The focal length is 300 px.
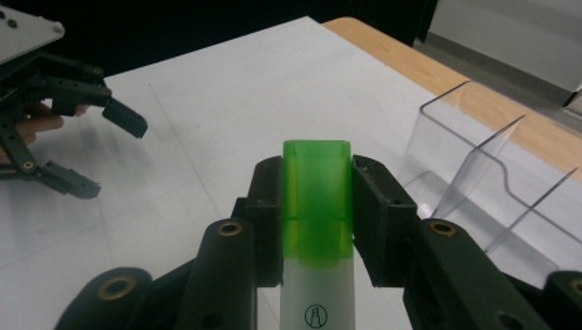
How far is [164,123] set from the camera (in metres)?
0.350

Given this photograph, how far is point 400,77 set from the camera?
0.401 meters

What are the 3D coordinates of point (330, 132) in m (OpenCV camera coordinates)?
(0.045, -0.037, 0.332)

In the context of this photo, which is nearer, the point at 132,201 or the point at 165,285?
the point at 165,285

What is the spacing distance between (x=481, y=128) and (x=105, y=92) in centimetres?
32.2

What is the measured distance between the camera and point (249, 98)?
1.241 ft

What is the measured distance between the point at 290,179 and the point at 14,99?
0.798ft

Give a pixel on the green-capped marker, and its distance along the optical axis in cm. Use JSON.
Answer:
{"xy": [316, 200], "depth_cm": 8.9}

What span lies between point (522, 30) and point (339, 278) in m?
1.807

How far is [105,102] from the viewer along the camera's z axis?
0.266m

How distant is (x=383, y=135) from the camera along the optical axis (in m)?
0.327

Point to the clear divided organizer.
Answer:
(482, 171)

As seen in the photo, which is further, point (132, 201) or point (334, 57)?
point (334, 57)

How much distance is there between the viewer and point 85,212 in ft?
0.892

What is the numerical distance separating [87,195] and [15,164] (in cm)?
4.8

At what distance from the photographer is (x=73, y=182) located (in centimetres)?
22.2

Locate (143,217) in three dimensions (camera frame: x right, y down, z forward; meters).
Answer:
(-0.131, 0.047, 0.267)

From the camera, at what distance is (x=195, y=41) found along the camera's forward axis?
85.5 cm

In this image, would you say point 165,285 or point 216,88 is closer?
point 165,285
